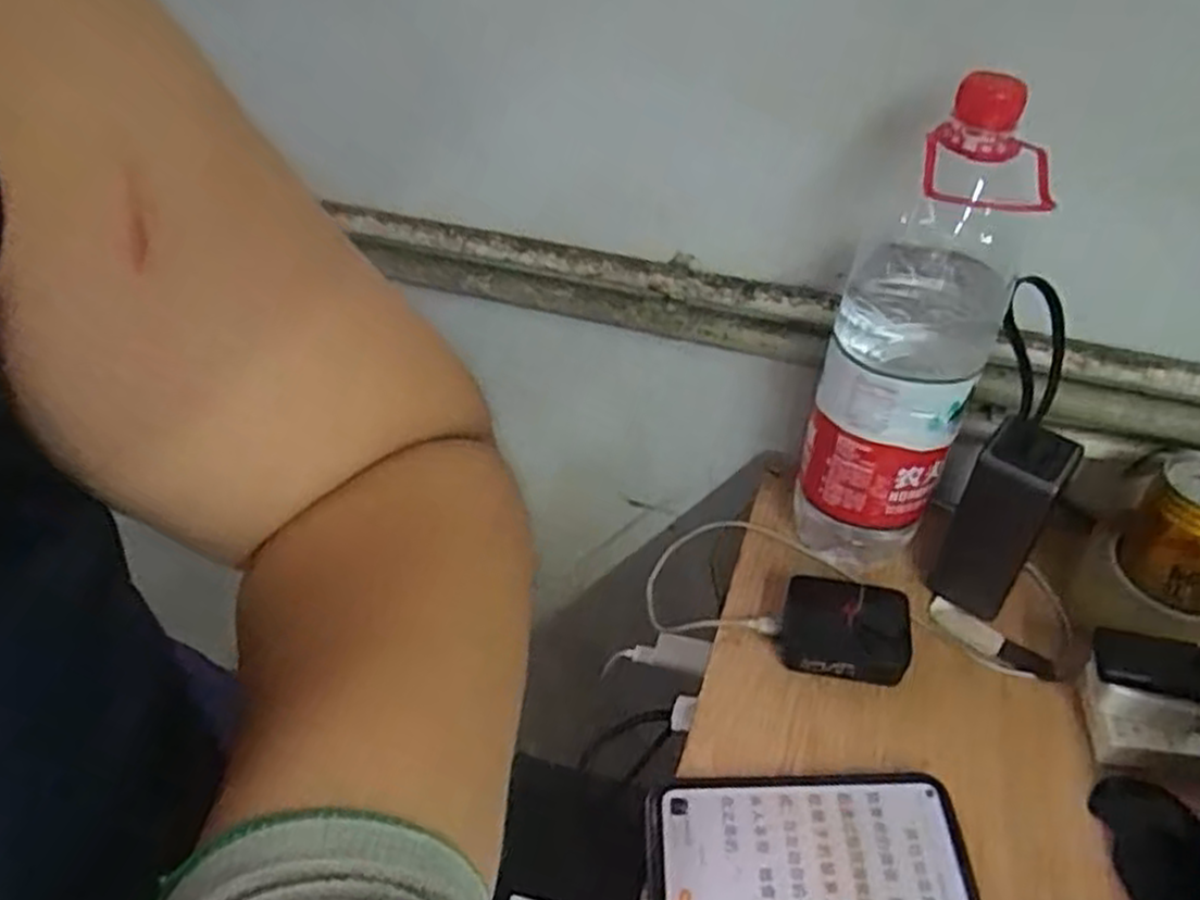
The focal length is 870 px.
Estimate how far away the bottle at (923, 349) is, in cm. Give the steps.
Edge pixels: (1019, 79), (820, 555)
Real size ~ 30.8 cm
Size in the image = sqrt((1019 - 820)**2 + (555 - 79)**2) = 516 px
Distance from the camera = focal length * real size / size in the image = 870 * 30.8 / 516 = 51.9 cm
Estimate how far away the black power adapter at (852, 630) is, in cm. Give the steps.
Edge pixels: (779, 620), (911, 642)
Real size ~ 8.5 cm
Size in the image = sqrt((911 - 779)**2 + (642 - 620)**2) = 134 px
Distance from the camera = focal length * real size / size in the image = 870 * 8.5 / 134 = 55.2 cm
